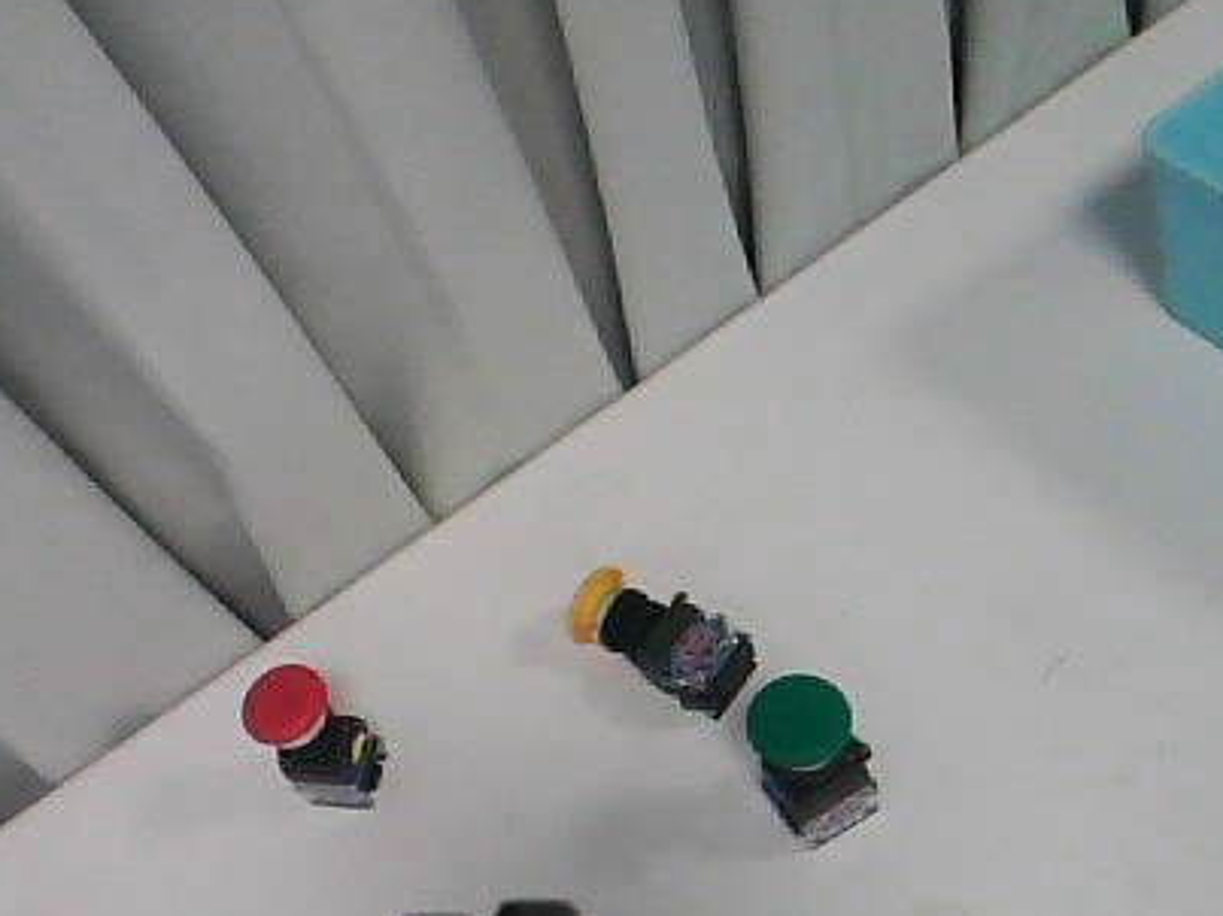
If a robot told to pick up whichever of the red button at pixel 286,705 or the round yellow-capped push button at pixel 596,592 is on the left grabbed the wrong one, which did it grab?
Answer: the round yellow-capped push button
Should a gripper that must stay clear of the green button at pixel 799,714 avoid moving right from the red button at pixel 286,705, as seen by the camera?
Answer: yes
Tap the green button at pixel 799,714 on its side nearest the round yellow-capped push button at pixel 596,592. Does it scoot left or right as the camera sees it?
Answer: right
